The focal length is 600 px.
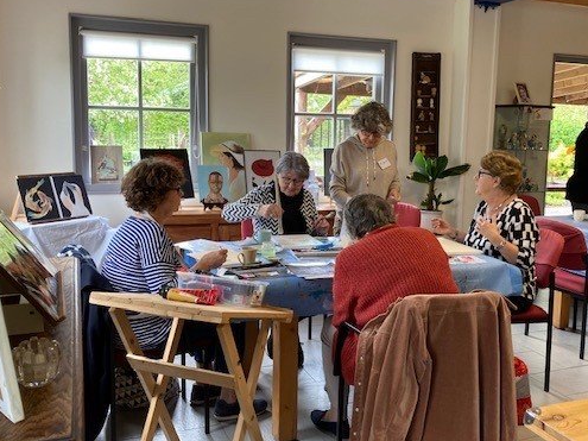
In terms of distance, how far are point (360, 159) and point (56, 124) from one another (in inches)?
101

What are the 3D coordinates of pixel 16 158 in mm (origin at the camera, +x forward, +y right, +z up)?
(4881, -2211, 493)

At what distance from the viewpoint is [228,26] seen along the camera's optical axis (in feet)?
17.1

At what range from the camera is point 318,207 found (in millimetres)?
5471

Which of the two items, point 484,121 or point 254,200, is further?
point 484,121

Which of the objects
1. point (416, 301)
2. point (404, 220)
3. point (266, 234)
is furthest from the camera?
point (404, 220)

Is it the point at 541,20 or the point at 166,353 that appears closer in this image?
the point at 166,353

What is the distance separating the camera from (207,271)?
100 inches

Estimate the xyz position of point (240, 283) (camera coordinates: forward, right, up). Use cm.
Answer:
(203, -18, -21)

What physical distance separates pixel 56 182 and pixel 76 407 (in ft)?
11.9

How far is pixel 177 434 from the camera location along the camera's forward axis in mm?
2621

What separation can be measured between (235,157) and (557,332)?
9.65ft

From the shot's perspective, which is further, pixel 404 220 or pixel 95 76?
pixel 95 76

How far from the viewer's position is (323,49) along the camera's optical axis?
5547 mm

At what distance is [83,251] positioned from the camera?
278 cm

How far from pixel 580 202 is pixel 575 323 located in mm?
1312

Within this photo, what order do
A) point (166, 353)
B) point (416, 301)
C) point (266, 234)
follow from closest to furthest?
point (416, 301), point (166, 353), point (266, 234)

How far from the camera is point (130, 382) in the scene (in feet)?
9.52

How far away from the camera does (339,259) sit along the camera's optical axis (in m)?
2.12

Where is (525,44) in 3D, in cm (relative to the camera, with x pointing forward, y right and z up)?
(619, 244, 185)

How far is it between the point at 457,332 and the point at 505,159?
58.3 inches

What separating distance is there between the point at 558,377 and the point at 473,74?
132 inches

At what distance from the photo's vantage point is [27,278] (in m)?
1.40
